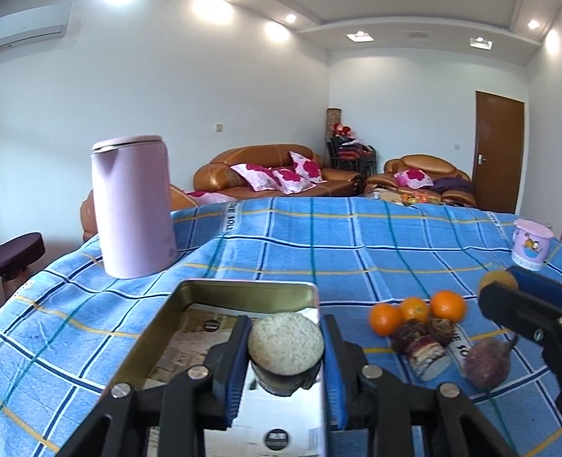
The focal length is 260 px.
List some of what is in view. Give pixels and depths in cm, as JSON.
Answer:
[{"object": "tin", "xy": [250, 291], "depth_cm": 27.1}, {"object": "halved fruit", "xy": [285, 344], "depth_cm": 9.7}]

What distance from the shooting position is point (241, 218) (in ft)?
1.62

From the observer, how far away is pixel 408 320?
8.38 inches

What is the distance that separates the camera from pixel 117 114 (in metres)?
1.75

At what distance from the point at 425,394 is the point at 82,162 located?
2.32 metres

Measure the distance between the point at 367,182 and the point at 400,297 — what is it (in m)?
3.29

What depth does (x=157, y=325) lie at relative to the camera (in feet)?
0.68

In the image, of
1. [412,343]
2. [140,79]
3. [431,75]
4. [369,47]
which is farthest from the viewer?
[369,47]

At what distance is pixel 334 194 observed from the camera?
2.89m

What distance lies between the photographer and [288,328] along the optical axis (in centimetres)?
10.4

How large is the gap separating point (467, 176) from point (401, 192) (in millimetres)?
1494

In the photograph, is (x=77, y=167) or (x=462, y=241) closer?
(x=462, y=241)

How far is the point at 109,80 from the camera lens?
1.59 metres

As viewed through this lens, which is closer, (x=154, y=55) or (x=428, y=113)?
(x=154, y=55)

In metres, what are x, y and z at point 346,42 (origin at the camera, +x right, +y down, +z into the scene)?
(1.084, -3.225, 3.526)

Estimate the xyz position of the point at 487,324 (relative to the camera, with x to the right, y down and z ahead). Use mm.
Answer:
(256, 110, 231)

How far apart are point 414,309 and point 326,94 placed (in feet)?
15.61

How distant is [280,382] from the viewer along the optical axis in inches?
3.65
